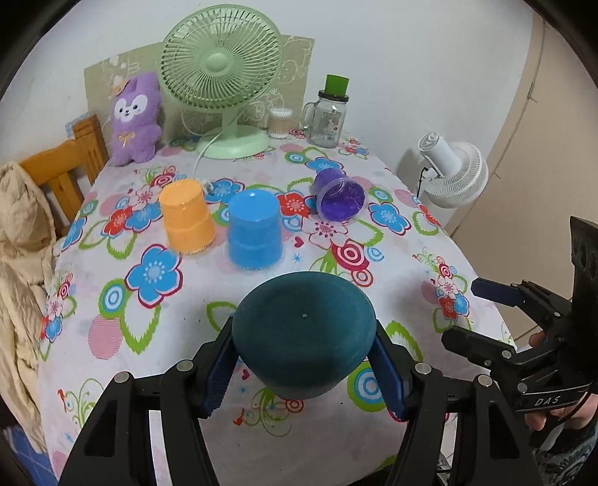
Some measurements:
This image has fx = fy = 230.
- Tap the green lid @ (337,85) on its left side, camera view. Does the green lid end up farther or closer, relative to the purple plush toy?
a. farther
b. closer
- a
- Suppose a lens blur is added that grows stronger with distance from the camera. Which of the green lid or the dark teal cup @ (304,329) would be more blurred?
a. the dark teal cup
b. the green lid
- b
- Tap the green lid on its left side, camera view. Does the green lid end up farther or closer, relative to the green desk fan?
a. closer
b. farther
- b
- To widen the gap between the purple plush toy and the dark teal cup @ (304,329), which way in the picture should the purple plush toy be slid, left or right?
a. right
b. left
- b
- Would a stick that only spans the distance from the camera to the green lid be long enough to touch the blue cup @ (254,211) from the camera?
a. yes
b. no
- a
- Suppose one were moved onto the camera's line of sight to the other, both keeping their distances. Which of the green desk fan or the dark teal cup @ (304,329) would be blocked?
a. the green desk fan
b. the dark teal cup
- a
